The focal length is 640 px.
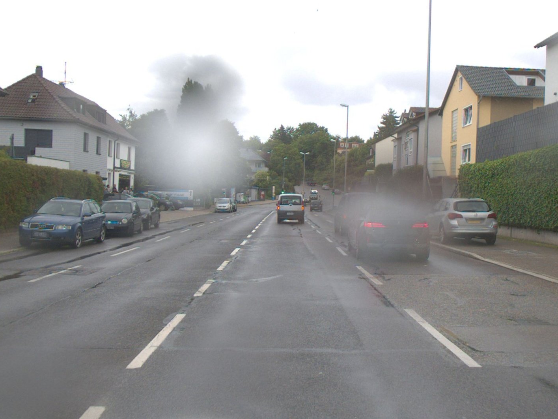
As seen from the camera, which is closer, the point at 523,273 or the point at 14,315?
the point at 14,315

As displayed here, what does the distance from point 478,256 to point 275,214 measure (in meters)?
24.7

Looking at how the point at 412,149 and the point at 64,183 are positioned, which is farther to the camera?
the point at 412,149

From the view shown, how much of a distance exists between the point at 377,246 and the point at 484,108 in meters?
33.7

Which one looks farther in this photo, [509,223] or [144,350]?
[509,223]

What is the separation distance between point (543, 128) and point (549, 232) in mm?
3915

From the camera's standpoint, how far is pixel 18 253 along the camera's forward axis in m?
18.2

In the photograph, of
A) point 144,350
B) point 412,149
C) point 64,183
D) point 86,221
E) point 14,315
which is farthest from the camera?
point 412,149

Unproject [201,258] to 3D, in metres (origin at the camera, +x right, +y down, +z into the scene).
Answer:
(-2.07, 1.24, 17.16)

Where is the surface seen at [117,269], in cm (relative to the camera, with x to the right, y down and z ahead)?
(-356, 125, 1419)

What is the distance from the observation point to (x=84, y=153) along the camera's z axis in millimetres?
50927

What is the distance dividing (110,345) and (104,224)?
16823 millimetres

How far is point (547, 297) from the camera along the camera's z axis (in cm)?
1020

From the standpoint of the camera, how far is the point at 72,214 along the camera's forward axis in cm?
2267

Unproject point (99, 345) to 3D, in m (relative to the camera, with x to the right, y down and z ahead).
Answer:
(-1.89, 1.37, 6.82)

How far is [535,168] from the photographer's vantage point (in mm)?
21683

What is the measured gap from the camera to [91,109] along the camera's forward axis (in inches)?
2253

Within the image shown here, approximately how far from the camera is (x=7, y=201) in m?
22.9

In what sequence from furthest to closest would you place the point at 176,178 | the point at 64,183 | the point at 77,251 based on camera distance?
the point at 176,178, the point at 64,183, the point at 77,251

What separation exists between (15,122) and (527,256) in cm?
4197

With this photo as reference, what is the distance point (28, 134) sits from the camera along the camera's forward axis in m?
48.6

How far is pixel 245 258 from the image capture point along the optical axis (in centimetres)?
1699

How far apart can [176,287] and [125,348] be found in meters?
4.59
